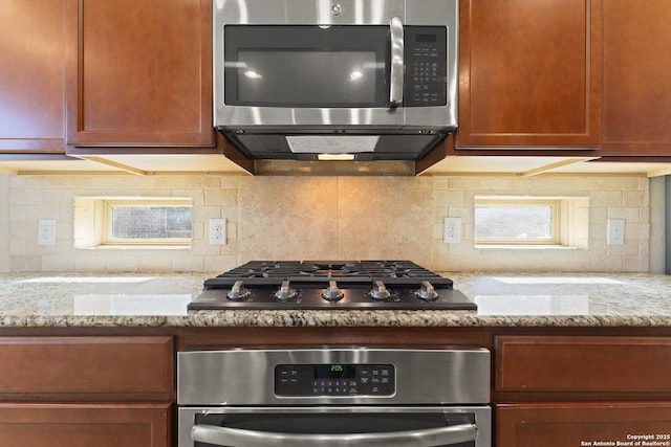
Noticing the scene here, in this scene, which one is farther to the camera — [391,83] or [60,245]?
[60,245]

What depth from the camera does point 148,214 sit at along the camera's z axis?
1698 mm

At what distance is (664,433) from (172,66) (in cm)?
173

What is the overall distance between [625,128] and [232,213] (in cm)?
150

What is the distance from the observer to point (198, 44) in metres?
1.19

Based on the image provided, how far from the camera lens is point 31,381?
930mm

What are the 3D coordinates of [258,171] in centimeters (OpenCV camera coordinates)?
(-34, -23, 163)

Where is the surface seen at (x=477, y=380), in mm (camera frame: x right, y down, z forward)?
(356, 394, 935)

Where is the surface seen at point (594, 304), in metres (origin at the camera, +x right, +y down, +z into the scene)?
(0.74, 0.23, 1.06)

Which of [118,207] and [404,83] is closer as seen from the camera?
[404,83]

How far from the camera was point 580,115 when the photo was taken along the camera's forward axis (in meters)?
1.21

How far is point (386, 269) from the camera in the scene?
4.48 feet

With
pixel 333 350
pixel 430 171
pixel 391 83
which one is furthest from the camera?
pixel 430 171

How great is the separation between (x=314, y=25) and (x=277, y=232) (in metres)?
0.83

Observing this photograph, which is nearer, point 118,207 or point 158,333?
point 158,333

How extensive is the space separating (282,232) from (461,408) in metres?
0.98

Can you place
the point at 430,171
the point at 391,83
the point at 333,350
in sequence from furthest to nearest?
the point at 430,171 → the point at 391,83 → the point at 333,350

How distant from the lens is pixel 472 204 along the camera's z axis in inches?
64.2

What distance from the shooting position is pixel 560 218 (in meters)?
1.73

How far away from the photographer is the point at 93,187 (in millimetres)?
1604

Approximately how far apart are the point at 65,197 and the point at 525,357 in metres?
1.83

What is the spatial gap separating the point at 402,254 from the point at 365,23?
921mm

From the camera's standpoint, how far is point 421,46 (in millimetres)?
1171
